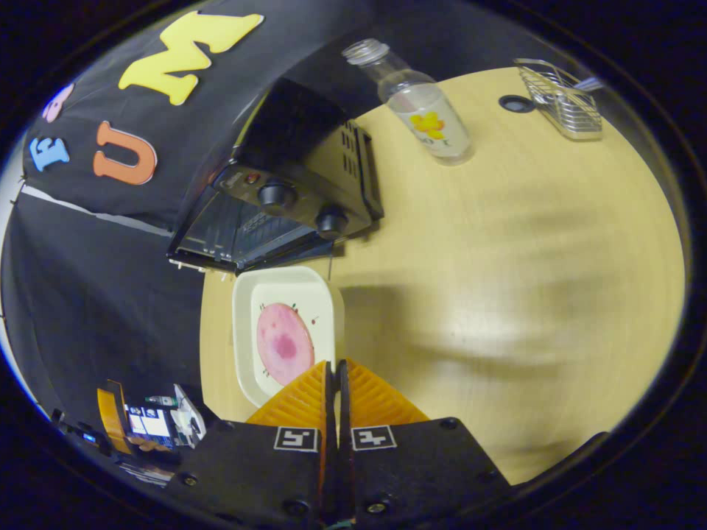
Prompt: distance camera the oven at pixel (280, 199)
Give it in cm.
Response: 19.8 cm

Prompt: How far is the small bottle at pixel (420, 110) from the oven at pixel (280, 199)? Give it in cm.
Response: 16.7 cm

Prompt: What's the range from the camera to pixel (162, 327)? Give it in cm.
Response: 85.9 cm

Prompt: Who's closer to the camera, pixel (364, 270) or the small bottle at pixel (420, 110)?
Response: The small bottle at pixel (420, 110)

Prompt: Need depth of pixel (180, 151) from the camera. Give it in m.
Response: 0.458 m

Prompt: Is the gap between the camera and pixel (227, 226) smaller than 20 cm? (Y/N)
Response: N

